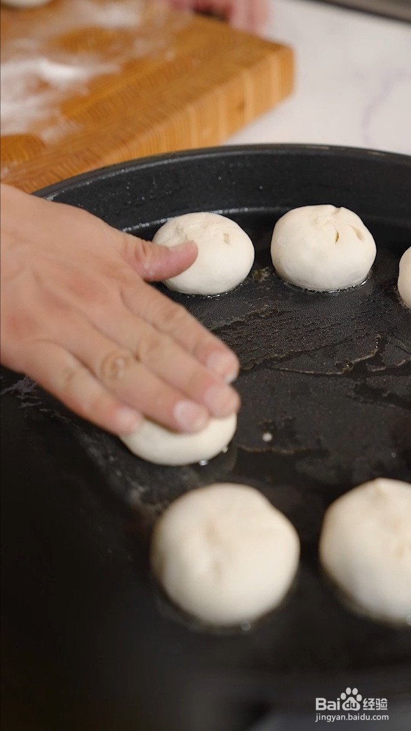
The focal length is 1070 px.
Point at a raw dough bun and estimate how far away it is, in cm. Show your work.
Pixel: (224, 553)
Edges: (154, 531), (294, 575)
Size in the image = √((294 − 154)² + (575 − 531)²) = 147 px
Real size ≈ 7.3 cm
Distance from the camera = focal length × real size ÷ size in the image = 1070 × 7.3 ÷ 147 = 53.1 cm
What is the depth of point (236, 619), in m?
0.525
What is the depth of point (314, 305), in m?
0.682
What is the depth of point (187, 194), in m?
0.731
